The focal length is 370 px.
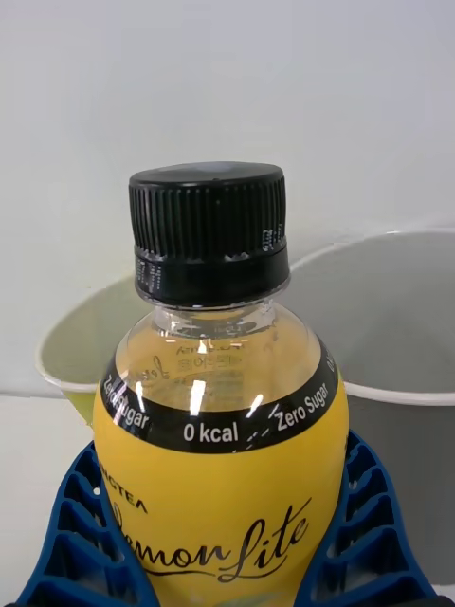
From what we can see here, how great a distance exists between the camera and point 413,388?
38.0cm

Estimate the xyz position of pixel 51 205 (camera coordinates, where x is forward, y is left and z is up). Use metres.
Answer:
(0.425, 0.197, 0.116)

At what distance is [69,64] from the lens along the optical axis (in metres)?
0.33

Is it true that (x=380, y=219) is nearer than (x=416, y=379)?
Yes

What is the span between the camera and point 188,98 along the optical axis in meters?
0.32

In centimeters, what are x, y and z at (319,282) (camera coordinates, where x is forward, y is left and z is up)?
(33.8, -8.7, 2.2)

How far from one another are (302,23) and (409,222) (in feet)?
0.58

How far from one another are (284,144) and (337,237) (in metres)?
0.10

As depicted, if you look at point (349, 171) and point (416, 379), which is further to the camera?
point (416, 379)

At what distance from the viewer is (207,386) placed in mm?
78

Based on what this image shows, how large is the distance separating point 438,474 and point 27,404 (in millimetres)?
652

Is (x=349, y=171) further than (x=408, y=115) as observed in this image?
Yes

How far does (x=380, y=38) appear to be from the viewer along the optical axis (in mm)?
259

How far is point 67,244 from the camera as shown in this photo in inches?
17.76

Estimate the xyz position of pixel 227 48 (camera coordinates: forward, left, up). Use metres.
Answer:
(0.291, -0.003, 0.203)

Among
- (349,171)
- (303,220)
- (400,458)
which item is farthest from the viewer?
(303,220)

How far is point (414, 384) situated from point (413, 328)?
6.7cm

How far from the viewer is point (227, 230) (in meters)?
0.07

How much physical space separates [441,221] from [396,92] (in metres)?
0.11

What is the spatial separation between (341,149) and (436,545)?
30.5 centimetres

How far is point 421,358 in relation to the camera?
0.36 meters

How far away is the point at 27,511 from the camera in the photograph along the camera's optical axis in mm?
456

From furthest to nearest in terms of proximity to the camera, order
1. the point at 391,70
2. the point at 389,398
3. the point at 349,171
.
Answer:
the point at 349,171 > the point at 391,70 > the point at 389,398
